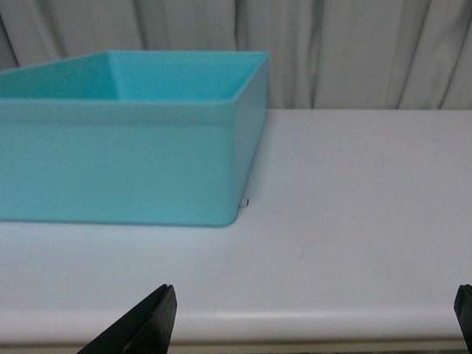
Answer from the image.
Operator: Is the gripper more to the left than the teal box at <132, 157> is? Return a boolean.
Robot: false
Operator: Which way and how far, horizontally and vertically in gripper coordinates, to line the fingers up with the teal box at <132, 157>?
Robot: Left by 12.8 cm, down by 3.2 cm.
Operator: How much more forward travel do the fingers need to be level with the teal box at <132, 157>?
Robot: Approximately 19.0 cm.
